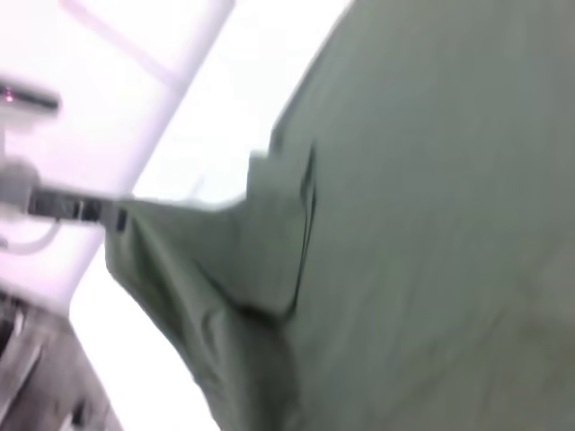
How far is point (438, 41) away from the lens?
0.458 metres

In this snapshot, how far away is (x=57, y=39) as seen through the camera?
0.842 m

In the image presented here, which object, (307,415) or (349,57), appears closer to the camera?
(307,415)

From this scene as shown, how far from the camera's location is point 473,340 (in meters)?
0.306

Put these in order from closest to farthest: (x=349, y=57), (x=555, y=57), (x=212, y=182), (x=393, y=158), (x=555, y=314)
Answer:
(x=555, y=314) → (x=555, y=57) → (x=393, y=158) → (x=349, y=57) → (x=212, y=182)

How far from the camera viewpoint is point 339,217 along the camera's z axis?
449 mm

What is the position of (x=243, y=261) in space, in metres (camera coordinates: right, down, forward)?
(-0.046, 0.043, 0.517)

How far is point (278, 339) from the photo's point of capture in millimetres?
428

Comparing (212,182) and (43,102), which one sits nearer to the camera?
(212,182)

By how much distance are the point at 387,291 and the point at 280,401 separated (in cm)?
11.0

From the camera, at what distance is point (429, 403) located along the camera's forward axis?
308 millimetres

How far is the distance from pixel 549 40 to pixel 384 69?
16.3 cm

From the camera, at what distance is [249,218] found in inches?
21.93

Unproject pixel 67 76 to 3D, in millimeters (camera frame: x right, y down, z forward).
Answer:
(-352, -220, 861)

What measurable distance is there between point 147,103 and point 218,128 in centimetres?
23.2

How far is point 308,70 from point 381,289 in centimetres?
33.0

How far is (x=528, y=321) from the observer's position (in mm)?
288
